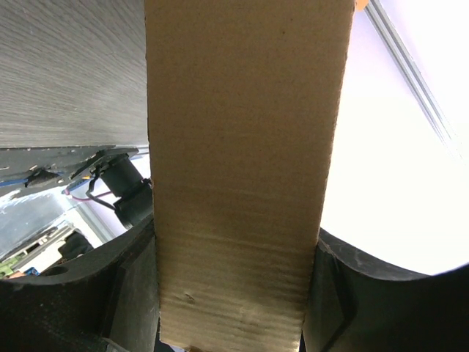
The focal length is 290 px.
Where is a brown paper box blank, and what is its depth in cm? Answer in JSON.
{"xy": [245, 72], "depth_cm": 7.4}
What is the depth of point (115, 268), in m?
0.070
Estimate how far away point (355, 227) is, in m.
0.925
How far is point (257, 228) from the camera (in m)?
0.089
